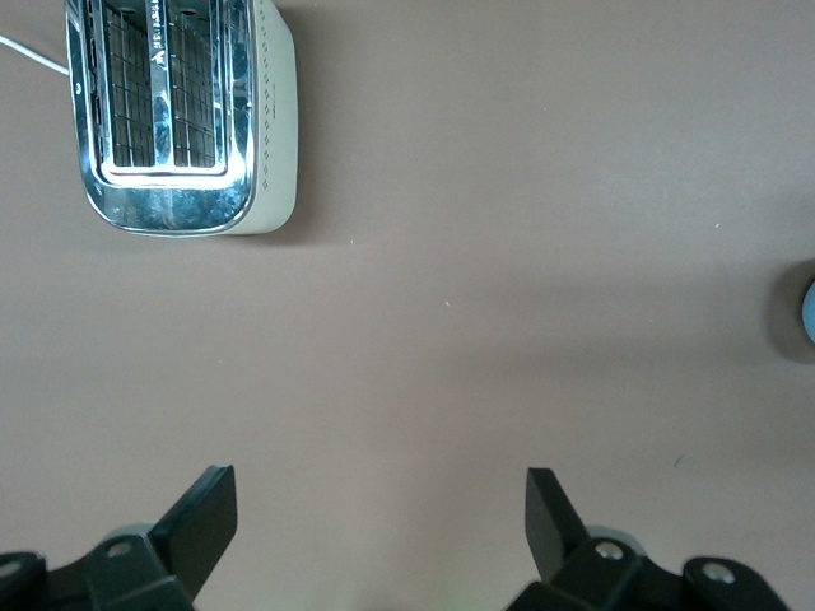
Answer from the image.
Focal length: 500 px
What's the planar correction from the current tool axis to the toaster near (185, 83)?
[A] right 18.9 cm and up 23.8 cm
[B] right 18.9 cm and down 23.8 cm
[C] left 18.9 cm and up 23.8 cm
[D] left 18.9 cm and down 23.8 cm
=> C
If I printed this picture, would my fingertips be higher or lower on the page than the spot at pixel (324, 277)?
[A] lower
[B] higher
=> A
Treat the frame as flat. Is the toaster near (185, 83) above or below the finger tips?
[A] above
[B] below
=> A
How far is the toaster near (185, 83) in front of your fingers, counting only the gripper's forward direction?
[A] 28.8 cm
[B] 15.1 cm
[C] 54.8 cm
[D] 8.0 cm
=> A
